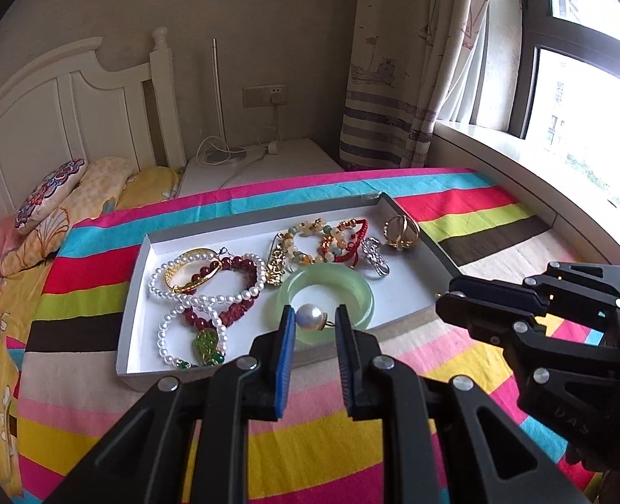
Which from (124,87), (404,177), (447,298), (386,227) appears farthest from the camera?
(124,87)

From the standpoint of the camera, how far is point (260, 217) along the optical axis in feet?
0.936

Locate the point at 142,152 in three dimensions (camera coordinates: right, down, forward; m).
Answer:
(-0.667, -0.393, 0.820)

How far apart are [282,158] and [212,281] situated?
70.8 centimetres

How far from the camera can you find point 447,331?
0.645ft

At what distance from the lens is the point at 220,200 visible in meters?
0.360

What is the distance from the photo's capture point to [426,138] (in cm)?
56.5

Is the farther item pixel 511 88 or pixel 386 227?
pixel 511 88

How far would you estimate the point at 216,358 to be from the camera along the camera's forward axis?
17.2 centimetres

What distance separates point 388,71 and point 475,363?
801 mm

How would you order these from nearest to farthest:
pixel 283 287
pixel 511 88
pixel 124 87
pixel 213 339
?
pixel 213 339 → pixel 283 287 → pixel 511 88 → pixel 124 87

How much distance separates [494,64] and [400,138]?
43.3cm

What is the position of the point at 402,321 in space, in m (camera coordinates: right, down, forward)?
(0.067, 0.050, 0.176)

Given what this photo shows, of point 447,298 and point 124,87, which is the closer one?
point 447,298

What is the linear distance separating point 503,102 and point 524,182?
0.487 metres

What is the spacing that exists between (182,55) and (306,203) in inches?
35.24

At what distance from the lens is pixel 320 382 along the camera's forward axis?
0.556ft

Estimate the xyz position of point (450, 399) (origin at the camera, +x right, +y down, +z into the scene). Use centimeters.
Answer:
(4.3, 4.6, 6.2)

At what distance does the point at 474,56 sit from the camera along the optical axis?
458mm

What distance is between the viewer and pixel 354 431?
0.140m

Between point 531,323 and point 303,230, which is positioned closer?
point 531,323

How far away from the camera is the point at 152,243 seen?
0.255m

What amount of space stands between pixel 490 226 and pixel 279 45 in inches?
37.25
